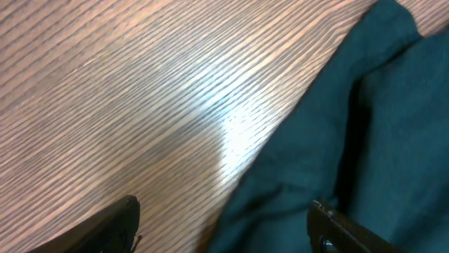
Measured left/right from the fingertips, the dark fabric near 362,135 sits 0.113 m to the right.
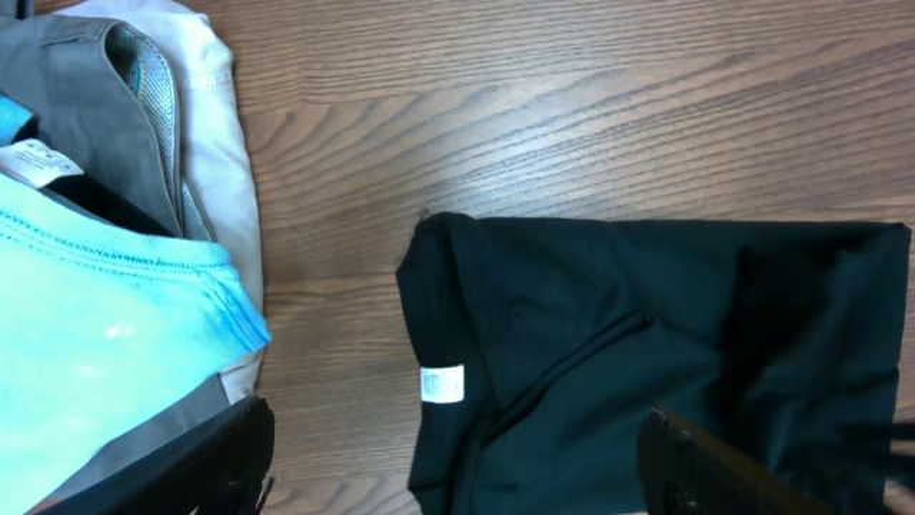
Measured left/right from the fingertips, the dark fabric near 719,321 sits 0.189 m to the right.
